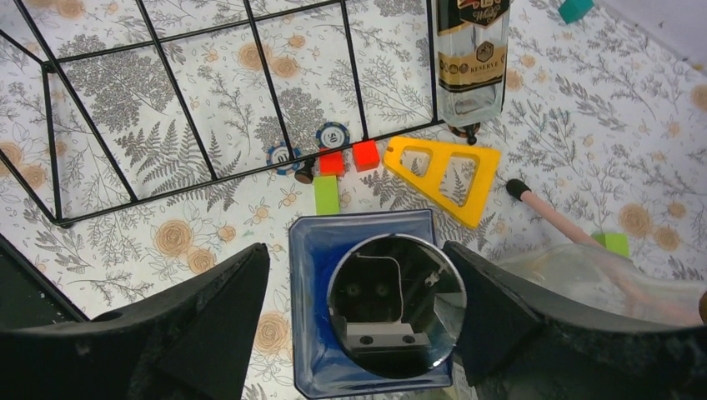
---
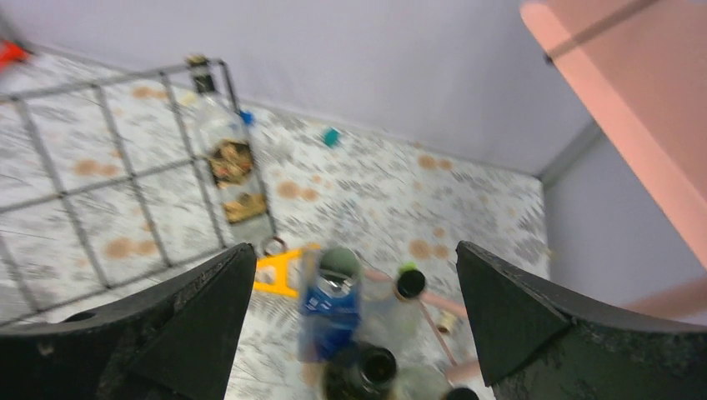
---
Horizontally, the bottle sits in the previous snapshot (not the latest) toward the right.
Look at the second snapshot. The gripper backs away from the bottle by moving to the right.
